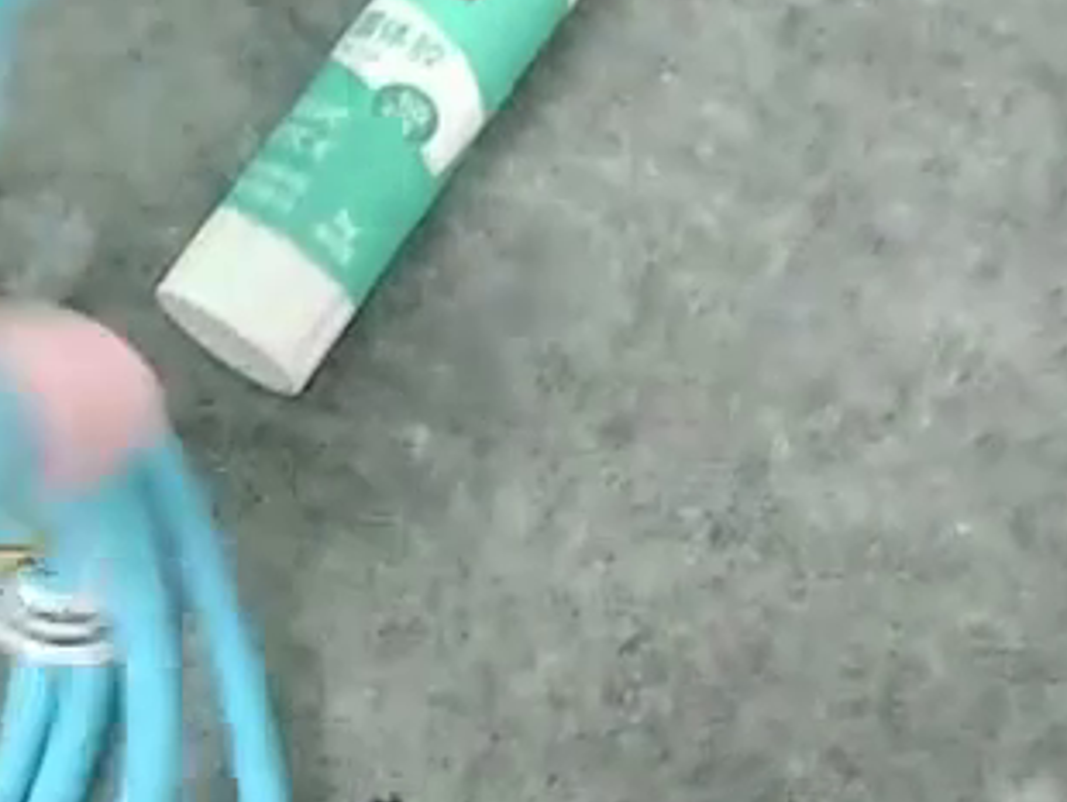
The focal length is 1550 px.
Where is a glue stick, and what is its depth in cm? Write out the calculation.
Pixel: (411, 84)
Endpoints: (350, 24), (487, 122)
Span in pixels = √((487 - 350)² + (122 - 24)²) = 168 px
Real span ≈ 1.9 cm
Distance from the camera = focal length · real span / span in pixels = 1550 · 1.9 / 168 = 17.5 cm
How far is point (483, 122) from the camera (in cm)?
18.6
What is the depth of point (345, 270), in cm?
17.6
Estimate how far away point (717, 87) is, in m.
0.199
